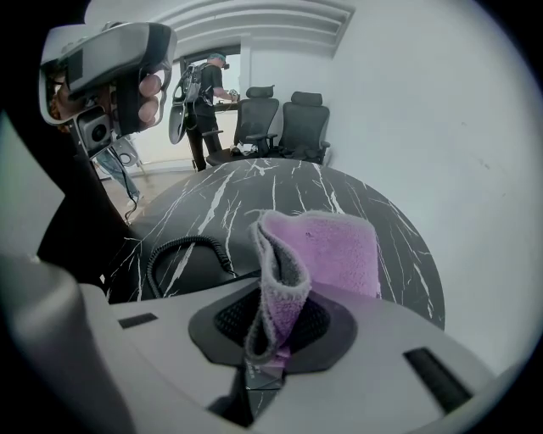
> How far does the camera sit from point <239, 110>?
Approximately 1119mm.
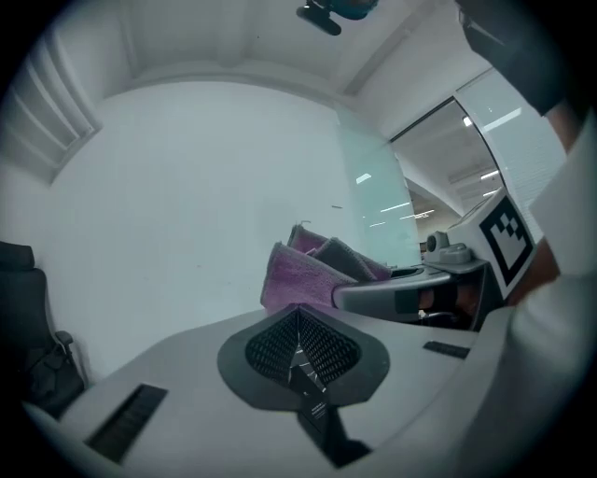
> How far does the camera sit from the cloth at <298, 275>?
Approximately 143mm.
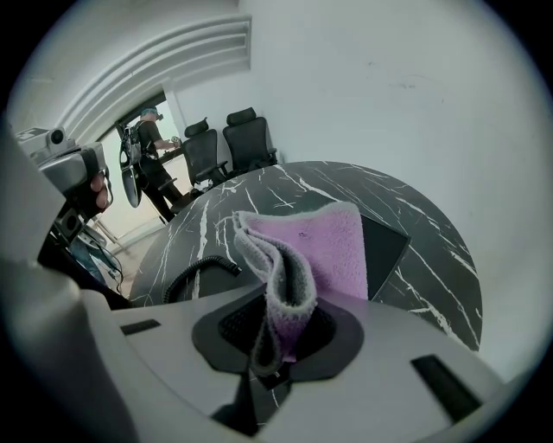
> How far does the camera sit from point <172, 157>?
Approximately 1408mm.
